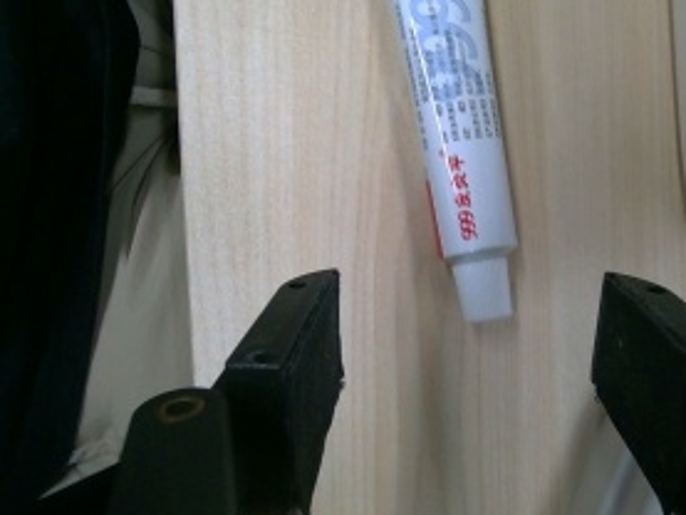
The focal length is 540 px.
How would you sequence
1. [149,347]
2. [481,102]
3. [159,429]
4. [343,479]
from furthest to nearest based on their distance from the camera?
[149,347] → [343,479] → [481,102] → [159,429]

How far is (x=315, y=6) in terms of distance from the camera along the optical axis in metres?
0.16

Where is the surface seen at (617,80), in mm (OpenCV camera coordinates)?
(82, -53, 151)

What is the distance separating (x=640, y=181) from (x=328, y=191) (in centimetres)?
9.3

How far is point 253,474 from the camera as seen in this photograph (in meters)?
0.07

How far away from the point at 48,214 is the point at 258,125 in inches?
4.54

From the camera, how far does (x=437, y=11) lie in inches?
5.61

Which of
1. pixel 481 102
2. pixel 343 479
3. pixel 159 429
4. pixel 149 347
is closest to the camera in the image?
pixel 159 429

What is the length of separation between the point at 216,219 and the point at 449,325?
75 millimetres

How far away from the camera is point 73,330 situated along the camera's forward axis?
0.24 m

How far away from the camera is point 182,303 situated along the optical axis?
239 millimetres

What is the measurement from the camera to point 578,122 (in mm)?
152

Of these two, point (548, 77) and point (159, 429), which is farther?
point (548, 77)

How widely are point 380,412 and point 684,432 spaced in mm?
101

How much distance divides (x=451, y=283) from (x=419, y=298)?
10mm

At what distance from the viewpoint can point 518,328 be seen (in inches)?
6.08

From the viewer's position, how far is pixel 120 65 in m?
0.25

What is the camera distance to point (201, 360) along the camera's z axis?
165 millimetres

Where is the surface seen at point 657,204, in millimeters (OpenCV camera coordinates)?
(94, -16, 149)

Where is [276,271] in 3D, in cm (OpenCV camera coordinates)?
(-1.9, 0.4, 16.2)

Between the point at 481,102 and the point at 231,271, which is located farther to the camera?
the point at 231,271

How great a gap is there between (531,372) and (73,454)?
0.22 m

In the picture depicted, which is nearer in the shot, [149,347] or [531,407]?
[531,407]
